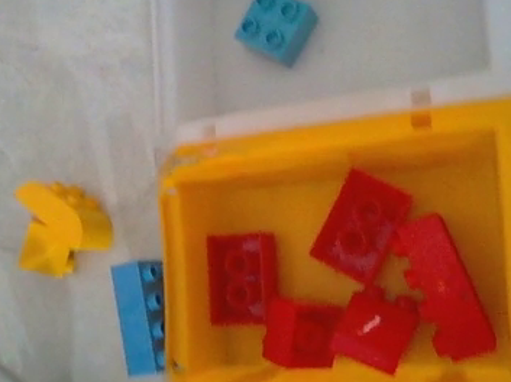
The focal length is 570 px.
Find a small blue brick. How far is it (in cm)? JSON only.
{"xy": [277, 25], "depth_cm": 30.3}
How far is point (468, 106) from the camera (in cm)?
20.6
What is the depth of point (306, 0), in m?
0.318
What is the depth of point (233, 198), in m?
0.323
